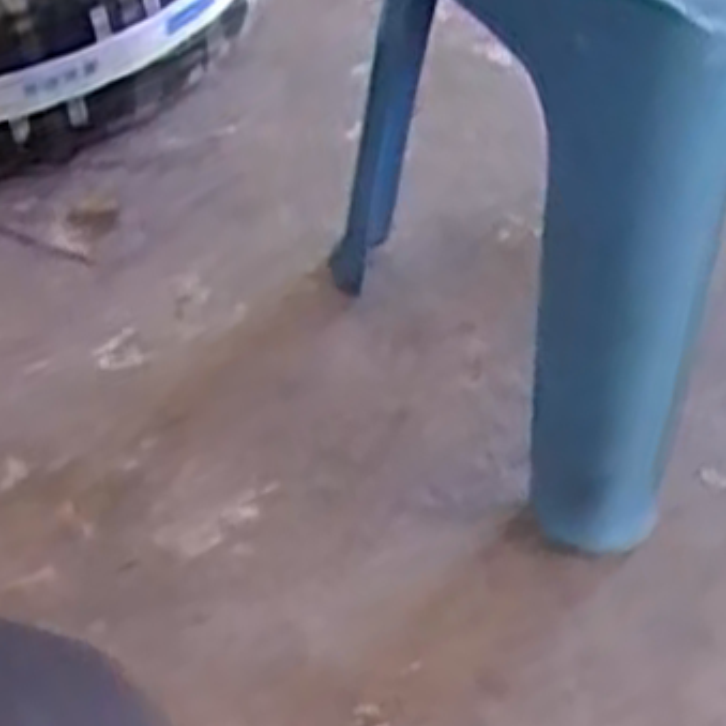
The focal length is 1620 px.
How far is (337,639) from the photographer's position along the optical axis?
86.9 centimetres

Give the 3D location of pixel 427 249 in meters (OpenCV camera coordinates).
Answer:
(0.043, -0.076, 1.087)

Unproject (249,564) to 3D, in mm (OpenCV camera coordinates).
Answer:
(-65, 114, 916)

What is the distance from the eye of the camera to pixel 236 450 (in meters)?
0.972

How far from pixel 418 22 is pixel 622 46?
180mm

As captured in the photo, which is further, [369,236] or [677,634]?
[369,236]

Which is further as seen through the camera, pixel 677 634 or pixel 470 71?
pixel 470 71

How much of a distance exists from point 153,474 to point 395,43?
0.935ft

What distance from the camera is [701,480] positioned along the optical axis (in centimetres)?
95.5

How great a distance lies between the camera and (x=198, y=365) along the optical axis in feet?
3.355

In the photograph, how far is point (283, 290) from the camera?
42.39 inches

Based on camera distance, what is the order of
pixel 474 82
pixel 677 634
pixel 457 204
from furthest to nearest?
pixel 474 82, pixel 457 204, pixel 677 634

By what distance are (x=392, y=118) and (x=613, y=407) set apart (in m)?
0.232

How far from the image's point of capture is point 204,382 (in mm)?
1011

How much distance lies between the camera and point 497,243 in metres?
1.084

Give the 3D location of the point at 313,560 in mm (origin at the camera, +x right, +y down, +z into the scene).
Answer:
(-28, 111, 910)

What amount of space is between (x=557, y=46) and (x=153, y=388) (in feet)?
1.168

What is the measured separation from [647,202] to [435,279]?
0.888 ft

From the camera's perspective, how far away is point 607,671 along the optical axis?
2.792 ft

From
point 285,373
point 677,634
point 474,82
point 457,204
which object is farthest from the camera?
point 474,82

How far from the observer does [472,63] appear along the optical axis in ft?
4.296

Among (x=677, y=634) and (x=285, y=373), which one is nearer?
(x=677, y=634)

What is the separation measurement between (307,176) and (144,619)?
1.225 feet
